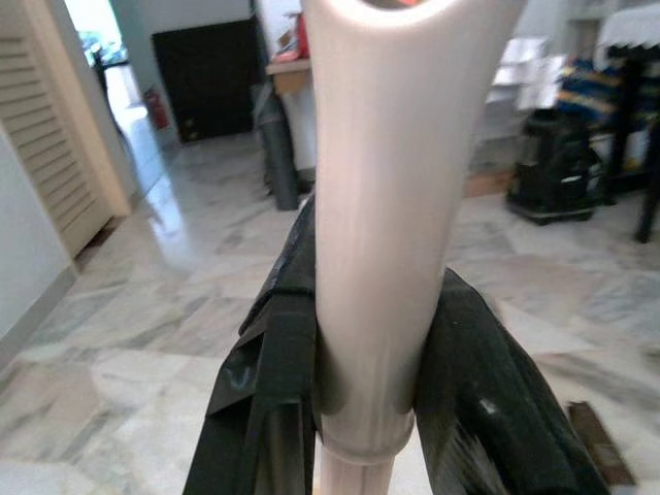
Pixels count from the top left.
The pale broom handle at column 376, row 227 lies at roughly 5.8 centimeters from the camera.
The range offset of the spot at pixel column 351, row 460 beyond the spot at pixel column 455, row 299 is 2.0 centimeters.
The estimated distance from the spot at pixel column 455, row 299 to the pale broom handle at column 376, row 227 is 2.3 centimeters.
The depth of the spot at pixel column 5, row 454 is 100.6 centimeters.
